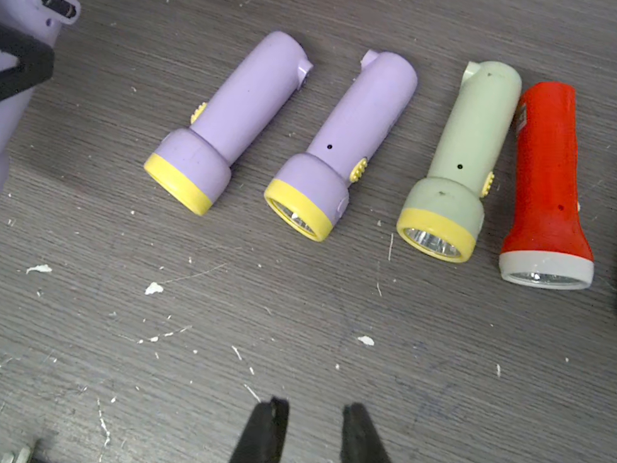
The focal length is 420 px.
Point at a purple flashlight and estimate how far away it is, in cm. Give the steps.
Position in the image: (192, 160)
Opposite edges: (170, 193), (297, 43)
Size in pixels = √((297 − 170)² + (193 − 43)²) = 197 px
Physical size ≈ 11.6 cm
Distance from the camera = focal length × physical size / size in pixels = 420 × 11.6 / 197 = 24.7 cm
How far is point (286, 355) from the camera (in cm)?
25.7
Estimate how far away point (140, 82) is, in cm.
30.3
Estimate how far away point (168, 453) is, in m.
0.24
